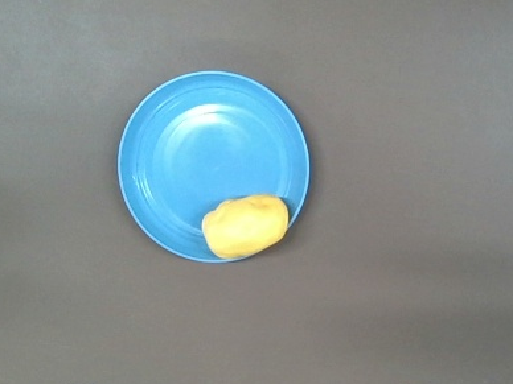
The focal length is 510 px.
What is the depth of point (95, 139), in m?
0.554
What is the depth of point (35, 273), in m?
0.576
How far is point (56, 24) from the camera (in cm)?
53.6
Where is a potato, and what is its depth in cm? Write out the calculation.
Pixel: (243, 224)
Endpoints: (204, 234), (287, 218)
Apparent span = √((287 - 204)² + (234 - 218)²) = 85 px
Physical span ≈ 8.6 cm
Depth = focal length × physical span / apparent span = 510 × 8.6 / 85 = 51.6 cm
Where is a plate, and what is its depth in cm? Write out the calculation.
Pixel: (210, 137)
Endpoints: (130, 213), (293, 115)
Apparent span = √((293 - 130)² + (213 - 115)²) = 190 px
Physical span ≈ 20.2 cm
Depth = focal length × physical span / apparent span = 510 × 20.2 / 190 = 54.2 cm
